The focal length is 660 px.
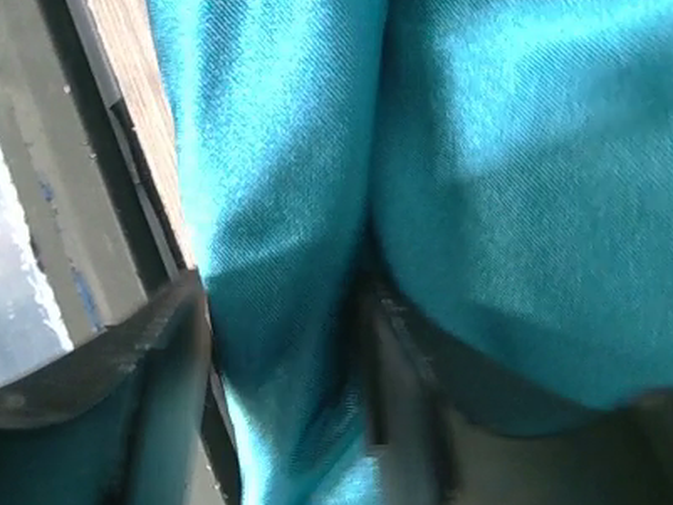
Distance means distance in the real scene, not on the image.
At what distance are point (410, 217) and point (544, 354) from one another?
3.5 cm

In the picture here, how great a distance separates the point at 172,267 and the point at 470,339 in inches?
5.82

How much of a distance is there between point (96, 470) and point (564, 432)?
0.158 ft

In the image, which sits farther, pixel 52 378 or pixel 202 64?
pixel 202 64

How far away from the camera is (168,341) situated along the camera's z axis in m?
0.103

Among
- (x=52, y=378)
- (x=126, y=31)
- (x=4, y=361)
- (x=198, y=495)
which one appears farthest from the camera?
(x=4, y=361)

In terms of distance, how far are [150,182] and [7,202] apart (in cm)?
15.4

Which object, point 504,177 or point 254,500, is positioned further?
point 254,500

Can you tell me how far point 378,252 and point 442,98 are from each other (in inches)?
1.37

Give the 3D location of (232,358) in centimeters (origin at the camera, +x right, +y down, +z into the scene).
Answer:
(-2.1, 2.1, 13.3)

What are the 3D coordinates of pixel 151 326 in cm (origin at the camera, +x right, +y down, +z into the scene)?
(-3.0, 1.2, 10.4)

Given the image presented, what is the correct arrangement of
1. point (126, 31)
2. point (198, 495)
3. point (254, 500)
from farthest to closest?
point (198, 495)
point (126, 31)
point (254, 500)

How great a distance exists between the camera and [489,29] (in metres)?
0.111

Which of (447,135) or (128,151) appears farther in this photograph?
(128,151)

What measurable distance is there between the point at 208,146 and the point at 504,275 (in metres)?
0.059

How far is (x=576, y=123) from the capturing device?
0.105 m

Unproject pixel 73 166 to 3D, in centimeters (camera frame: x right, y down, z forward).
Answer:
(-11.1, -3.6, 26.9)

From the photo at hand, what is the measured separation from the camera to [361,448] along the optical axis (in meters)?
0.148

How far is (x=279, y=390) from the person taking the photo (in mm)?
135

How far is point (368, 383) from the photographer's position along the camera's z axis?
0.139 metres

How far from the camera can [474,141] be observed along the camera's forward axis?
0.388 feet

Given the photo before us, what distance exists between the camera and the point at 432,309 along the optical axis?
13.5 cm

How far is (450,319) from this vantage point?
0.133m
